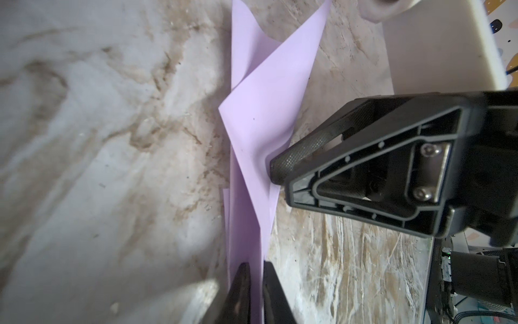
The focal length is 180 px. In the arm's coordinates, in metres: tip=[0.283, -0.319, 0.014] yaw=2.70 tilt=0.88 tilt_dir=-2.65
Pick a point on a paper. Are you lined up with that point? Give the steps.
Paper: pixel (272, 66)
Going straight down, the gripper lands at: (246, 272)
Offset right in the picture ≈ 0.011 m
Offset up in the picture ≈ 0.116 m
Picture right, in the arm's axes = (cos(yaw), sin(yaw)) = (cos(2.70), sin(2.70)) = (-0.904, 0.427)
Picture up, in the arm's axes = (-sin(yaw), cos(yaw)) = (-0.427, -0.904)
Move = offset right * picture right + offset up * picture up = 0.011 * (-0.904, 0.427) + 0.116 * (-0.427, -0.904) = (-0.059, -0.100) m
Goal = tip + move = (0.283, -0.319) + (-0.059, -0.100) = (0.224, -0.419) m
Length of the move = sqrt((-0.059)^2 + (-0.100)^2) = 0.116 m
Lined up (within 0.02 m)? 0.116 >= 0.02, so no
